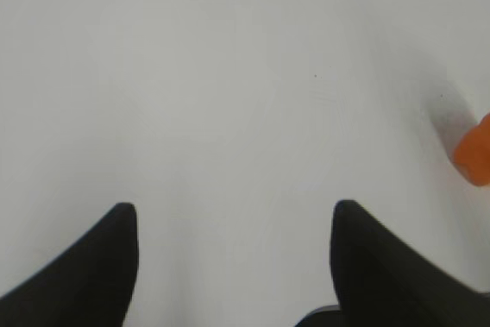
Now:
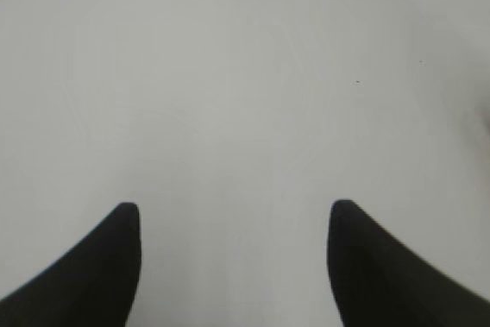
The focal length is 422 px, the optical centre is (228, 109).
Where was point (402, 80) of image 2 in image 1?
[357, 75]
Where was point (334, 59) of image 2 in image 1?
[294, 52]
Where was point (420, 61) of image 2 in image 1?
[373, 58]
